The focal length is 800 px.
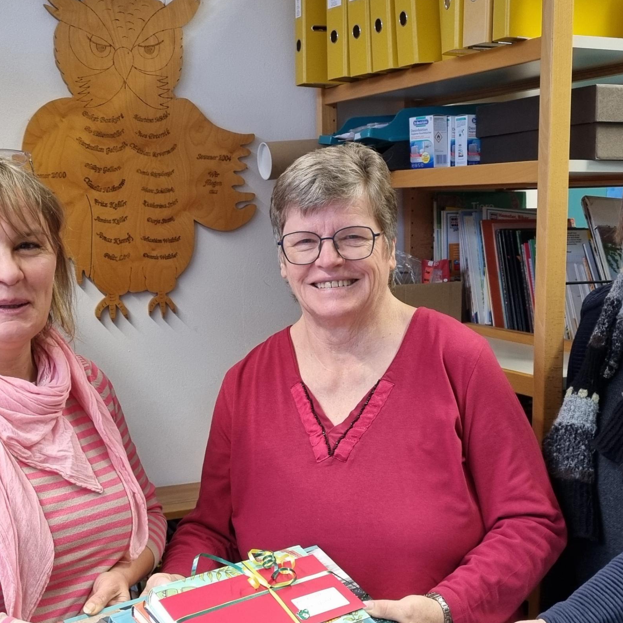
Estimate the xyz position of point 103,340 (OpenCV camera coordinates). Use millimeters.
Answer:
(-605, 85, 2348)

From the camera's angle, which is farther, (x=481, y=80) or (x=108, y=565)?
(x=481, y=80)

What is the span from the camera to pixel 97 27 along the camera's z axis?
225 centimetres

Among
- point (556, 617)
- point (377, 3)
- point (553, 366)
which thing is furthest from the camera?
point (377, 3)

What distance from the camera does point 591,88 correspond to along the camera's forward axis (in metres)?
1.70

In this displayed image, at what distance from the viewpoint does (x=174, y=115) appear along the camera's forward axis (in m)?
2.37

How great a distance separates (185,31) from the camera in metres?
2.38

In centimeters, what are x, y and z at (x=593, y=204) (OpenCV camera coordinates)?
(75, -29, 215)

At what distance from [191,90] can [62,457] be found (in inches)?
52.8

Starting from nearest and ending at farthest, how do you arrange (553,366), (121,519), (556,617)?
(556,617) < (121,519) < (553,366)

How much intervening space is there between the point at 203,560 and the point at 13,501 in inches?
16.5

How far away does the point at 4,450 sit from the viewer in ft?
4.37

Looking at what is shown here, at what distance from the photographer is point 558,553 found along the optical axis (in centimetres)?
150

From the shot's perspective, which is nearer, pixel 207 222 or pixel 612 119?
pixel 612 119

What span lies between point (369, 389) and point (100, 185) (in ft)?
3.74

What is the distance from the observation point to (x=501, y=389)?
1.52m

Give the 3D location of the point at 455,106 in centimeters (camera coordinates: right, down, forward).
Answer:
(39, -56, 222)

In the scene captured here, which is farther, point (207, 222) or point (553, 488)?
point (207, 222)

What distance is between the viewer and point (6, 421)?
1369mm

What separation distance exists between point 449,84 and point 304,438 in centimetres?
122

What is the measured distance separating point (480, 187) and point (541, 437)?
89cm

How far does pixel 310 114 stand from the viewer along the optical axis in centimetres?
260

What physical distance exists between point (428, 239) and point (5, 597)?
1.81m
